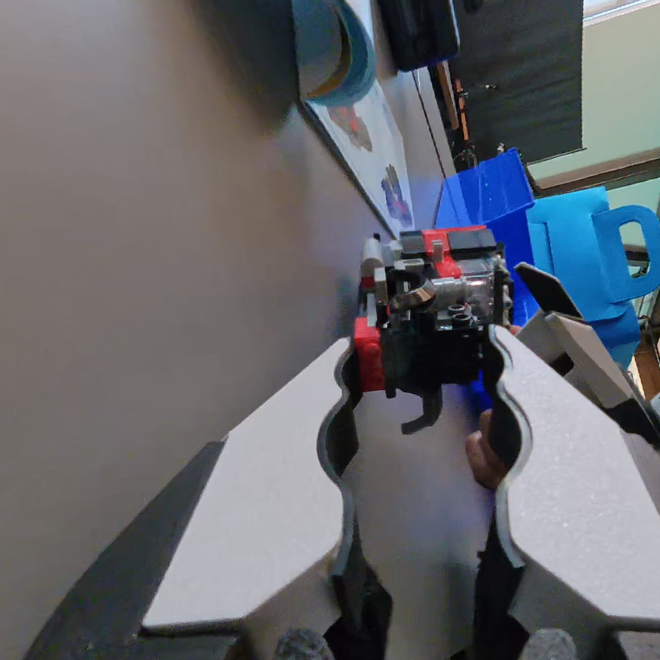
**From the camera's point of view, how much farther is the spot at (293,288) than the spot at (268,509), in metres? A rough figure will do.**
Approx. 0.10 meters

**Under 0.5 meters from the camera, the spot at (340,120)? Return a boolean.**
True

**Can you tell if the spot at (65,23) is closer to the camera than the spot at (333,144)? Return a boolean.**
True

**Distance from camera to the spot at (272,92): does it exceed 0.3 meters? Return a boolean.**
False

